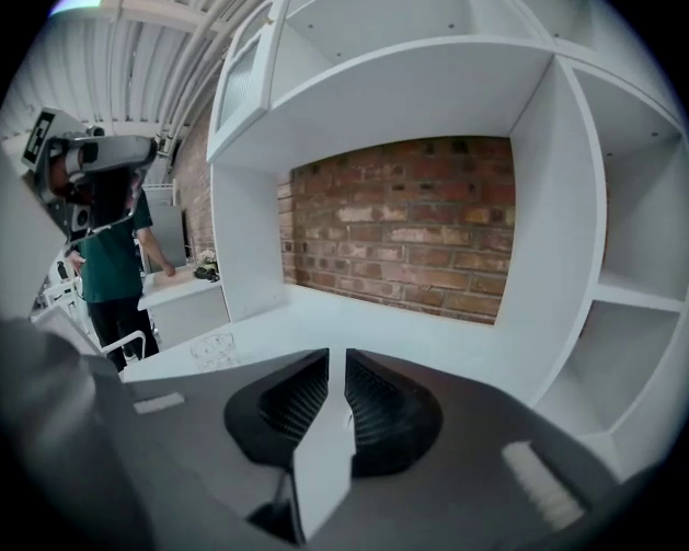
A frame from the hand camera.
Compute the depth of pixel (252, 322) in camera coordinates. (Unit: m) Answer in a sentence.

Pixel (252, 322) sits 0.522 m from the camera.

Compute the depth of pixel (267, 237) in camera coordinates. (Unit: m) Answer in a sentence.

Pixel (267, 237) sits 0.577 m from the camera.

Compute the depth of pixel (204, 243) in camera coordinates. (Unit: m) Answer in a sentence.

Pixel (204, 243) sits 1.358 m from the camera.

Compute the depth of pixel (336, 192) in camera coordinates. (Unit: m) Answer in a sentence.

Pixel (336, 192) sits 0.523 m from the camera.

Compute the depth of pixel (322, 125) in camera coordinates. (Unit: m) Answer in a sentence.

Pixel (322, 125) sits 0.273 m from the camera.

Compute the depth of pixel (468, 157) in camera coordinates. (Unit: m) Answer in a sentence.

Pixel (468, 157) sits 0.314 m from the camera.

